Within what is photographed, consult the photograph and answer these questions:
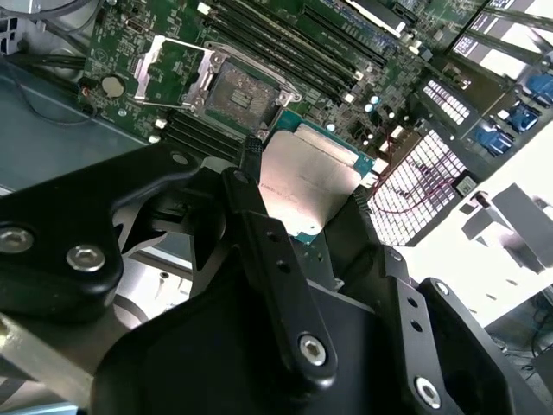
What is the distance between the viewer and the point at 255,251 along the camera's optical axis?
0.079m

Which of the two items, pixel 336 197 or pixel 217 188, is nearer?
pixel 217 188

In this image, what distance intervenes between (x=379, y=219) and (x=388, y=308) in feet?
0.792

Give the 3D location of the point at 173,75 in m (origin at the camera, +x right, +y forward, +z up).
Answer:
(-0.097, 0.327, 0.125)

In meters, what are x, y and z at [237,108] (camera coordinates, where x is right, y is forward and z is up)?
(-0.038, 0.342, 0.097)

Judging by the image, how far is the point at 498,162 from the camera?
0.720ft

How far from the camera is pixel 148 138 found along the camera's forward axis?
1.201 ft

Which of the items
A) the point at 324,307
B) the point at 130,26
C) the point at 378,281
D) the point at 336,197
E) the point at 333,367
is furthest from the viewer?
the point at 130,26

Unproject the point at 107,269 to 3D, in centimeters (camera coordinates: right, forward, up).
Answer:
(-3.1, 6.3, -1.2)

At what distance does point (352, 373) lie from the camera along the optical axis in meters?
0.069

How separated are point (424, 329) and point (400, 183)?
25.6 centimetres

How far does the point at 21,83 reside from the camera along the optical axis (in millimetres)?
328

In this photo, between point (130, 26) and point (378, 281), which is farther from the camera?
point (130, 26)

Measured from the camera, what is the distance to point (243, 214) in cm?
9.0

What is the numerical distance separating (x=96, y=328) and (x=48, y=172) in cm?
25.6

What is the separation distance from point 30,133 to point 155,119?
0.109 meters

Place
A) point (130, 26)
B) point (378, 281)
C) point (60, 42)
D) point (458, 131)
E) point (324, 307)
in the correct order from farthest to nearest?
point (60, 42) > point (130, 26) > point (458, 131) > point (378, 281) > point (324, 307)

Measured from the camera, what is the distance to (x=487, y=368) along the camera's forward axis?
0.084m

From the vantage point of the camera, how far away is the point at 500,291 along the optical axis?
0.532 m

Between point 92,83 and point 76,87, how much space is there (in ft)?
0.110

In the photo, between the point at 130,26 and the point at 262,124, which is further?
the point at 262,124

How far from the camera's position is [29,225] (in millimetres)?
63

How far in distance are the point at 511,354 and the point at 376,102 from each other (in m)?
2.395
